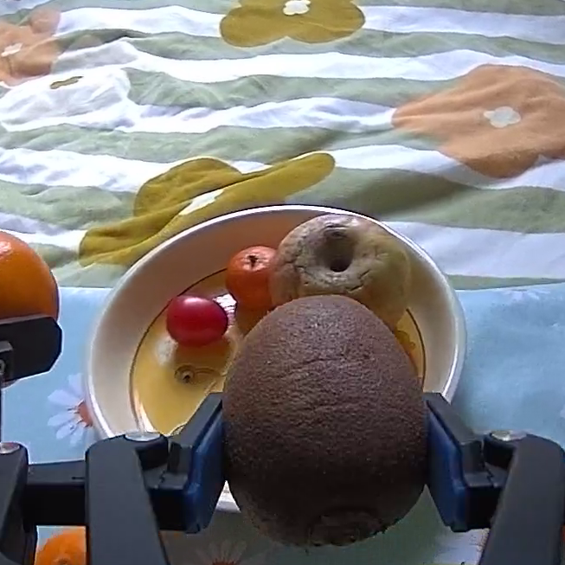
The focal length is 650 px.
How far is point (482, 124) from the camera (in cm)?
81.8
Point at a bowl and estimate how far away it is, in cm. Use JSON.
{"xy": [194, 254], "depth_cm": 39.1}
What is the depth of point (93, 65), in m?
1.048
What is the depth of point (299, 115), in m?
0.878
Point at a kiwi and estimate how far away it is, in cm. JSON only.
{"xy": [324, 414], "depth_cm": 11.5}
